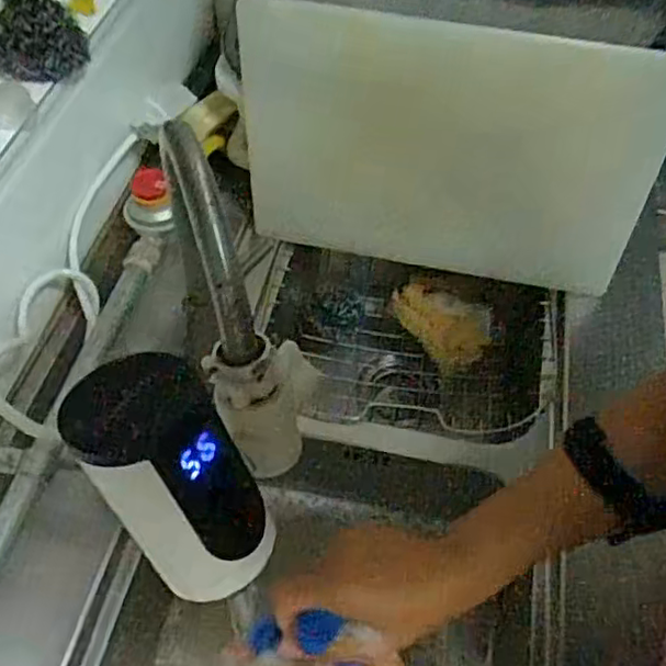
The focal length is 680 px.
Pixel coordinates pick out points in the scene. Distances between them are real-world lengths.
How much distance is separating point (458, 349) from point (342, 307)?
146mm

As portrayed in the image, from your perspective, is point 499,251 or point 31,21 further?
point 499,251

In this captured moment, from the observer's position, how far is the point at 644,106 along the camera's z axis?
0.587 meters

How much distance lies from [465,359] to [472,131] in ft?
0.903

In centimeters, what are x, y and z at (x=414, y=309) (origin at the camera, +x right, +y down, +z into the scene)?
(9.8, -2.8, 81.9)

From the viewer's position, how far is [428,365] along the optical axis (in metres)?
0.808

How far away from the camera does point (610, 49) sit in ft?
1.791

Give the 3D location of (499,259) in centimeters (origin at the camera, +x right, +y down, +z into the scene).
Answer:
(18.1, -8.0, 73.4)

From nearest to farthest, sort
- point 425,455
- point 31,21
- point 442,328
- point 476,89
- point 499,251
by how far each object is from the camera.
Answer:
point 31,21 < point 476,89 < point 425,455 < point 499,251 < point 442,328

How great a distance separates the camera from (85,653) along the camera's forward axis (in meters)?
0.566

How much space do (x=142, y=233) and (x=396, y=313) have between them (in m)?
0.322

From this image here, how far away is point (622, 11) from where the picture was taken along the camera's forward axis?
59.7 cm

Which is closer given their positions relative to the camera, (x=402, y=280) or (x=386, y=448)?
(x=386, y=448)

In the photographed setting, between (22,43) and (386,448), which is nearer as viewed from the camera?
(22,43)

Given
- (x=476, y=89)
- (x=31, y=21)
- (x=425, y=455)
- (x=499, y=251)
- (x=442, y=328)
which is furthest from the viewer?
(x=442, y=328)

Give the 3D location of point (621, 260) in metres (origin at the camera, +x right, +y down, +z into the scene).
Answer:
(0.306, -0.077, 0.711)

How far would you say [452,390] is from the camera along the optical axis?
80.0 centimetres

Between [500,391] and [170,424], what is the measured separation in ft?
1.762

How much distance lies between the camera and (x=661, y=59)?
1.808ft

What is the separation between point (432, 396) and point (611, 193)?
0.989 ft

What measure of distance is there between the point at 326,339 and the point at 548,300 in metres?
0.263

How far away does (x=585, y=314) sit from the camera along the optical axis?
74.3 centimetres

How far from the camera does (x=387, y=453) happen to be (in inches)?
25.67
